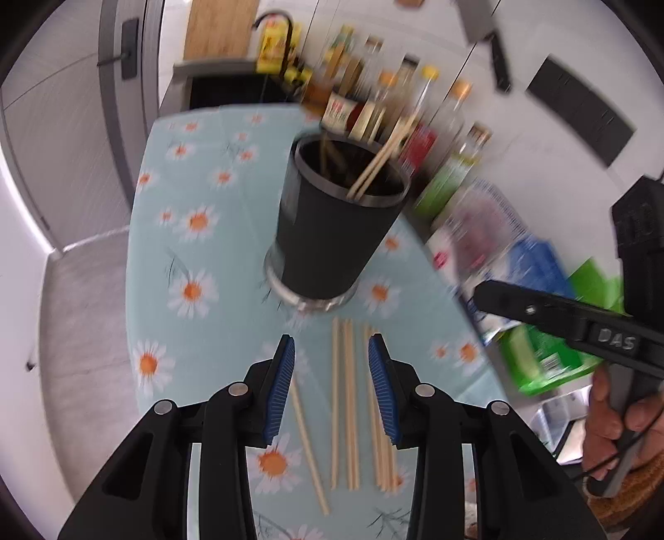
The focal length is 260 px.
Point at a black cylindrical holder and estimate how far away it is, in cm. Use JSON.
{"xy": [328, 237], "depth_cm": 20.1}
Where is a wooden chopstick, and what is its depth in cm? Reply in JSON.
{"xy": [335, 321], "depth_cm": 29.6}
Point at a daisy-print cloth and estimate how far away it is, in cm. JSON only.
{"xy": [203, 315], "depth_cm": 25.3}
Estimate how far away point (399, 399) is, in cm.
7.5
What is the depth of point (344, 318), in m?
0.30
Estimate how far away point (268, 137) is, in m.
0.47
